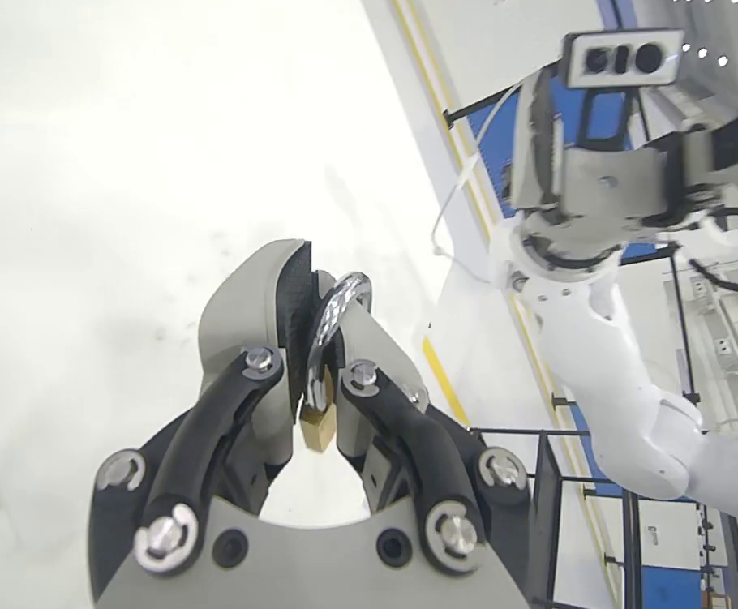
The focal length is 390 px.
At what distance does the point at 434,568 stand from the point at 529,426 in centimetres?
374.0

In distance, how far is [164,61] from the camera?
234mm

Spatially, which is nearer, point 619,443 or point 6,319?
point 6,319

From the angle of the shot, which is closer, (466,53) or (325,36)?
(325,36)

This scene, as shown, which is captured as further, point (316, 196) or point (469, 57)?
point (469, 57)

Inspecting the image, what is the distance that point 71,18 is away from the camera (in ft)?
0.603

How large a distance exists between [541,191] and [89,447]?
29.9 cm

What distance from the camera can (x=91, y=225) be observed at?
18.8 centimetres

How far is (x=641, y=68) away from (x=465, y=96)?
288.6 centimetres

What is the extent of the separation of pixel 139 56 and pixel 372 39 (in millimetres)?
398

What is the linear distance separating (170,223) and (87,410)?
11.8 centimetres

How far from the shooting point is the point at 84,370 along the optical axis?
0.181 m

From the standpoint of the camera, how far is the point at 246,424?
82 millimetres

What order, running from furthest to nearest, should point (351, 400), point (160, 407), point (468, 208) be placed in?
point (468, 208), point (160, 407), point (351, 400)

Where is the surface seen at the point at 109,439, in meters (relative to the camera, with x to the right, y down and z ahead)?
(-0.136, 0.071, 0.189)

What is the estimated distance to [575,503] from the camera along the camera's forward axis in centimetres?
390.5

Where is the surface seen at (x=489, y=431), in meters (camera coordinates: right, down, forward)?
(0.756, 0.803, 2.579)

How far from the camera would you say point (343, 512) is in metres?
0.357

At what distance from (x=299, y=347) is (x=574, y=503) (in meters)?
4.612

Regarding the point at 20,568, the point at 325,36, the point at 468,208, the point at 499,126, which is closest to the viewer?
the point at 20,568

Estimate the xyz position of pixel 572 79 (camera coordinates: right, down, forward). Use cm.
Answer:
(13.1, -14.5, 25.0)

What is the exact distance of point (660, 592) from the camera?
4144 millimetres

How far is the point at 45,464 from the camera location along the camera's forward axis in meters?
0.164
